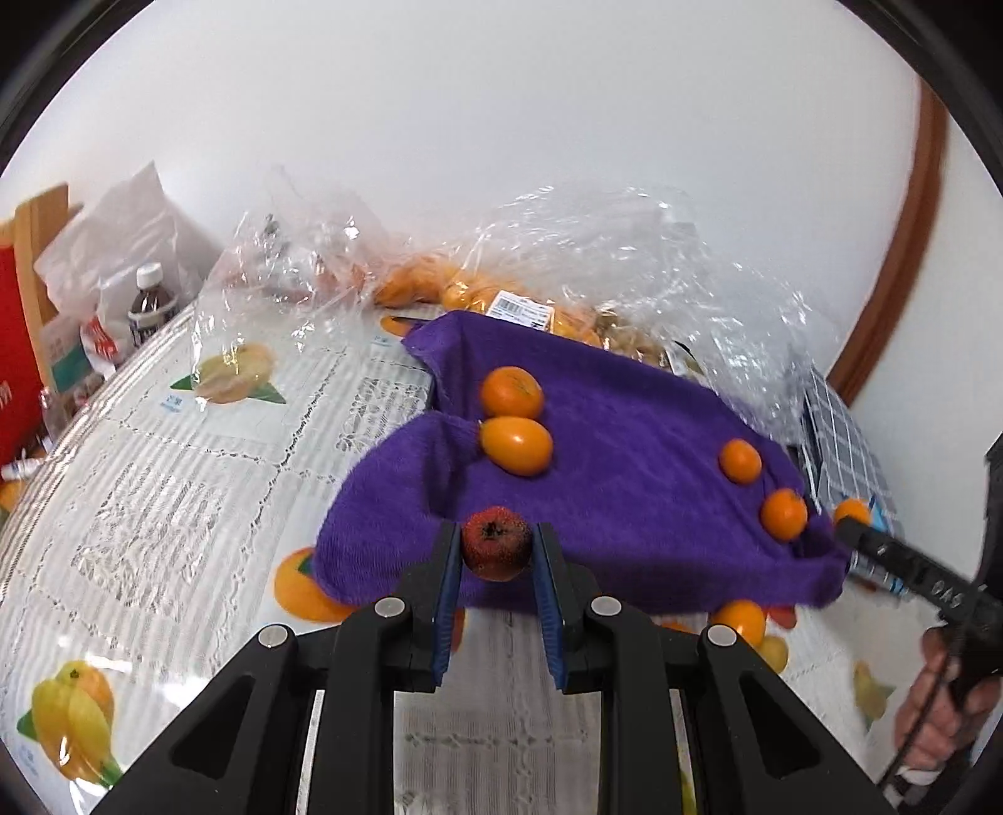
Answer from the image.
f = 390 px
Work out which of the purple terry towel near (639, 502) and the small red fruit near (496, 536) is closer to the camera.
The small red fruit is closer to the camera.
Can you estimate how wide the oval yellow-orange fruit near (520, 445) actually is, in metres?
My estimate is 0.040 m.
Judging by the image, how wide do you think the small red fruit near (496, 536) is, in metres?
About 0.021 m across.
